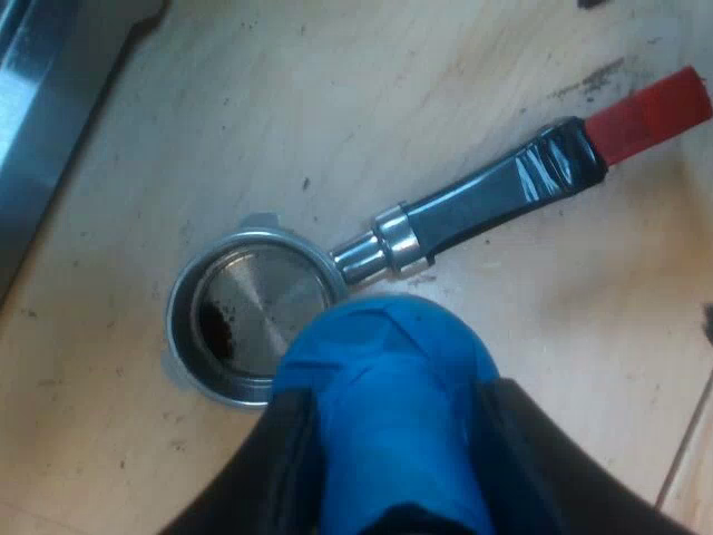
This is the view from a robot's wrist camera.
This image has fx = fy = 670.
Input: I'd like the distance from the camera to the holder at column 256, row 317. Give it in cm. Just the number.
Output: 23.6
Input: Can you measure pixel column 277, row 193 to pixel column 585, row 438, in cm? Just the number.
Output: 15.0
Input: Is the table at column 334, row 112 or the blue tamper at column 389, row 379 the nearer one?
Output: blue tamper
Input: Pixel column 569, row 482 vs pixel column 277, row 193, which is nearer the lens?
Output: pixel column 569, row 482
Input: Can you tell how far pixel column 462, row 49 is from the camera, in cm? Just the number.
Output: 26.3
Input: Could you work out the distance between the holder at column 256, row 317 and the blue tamper at column 389, row 379, in cm? Just the number.
Output: 12.3
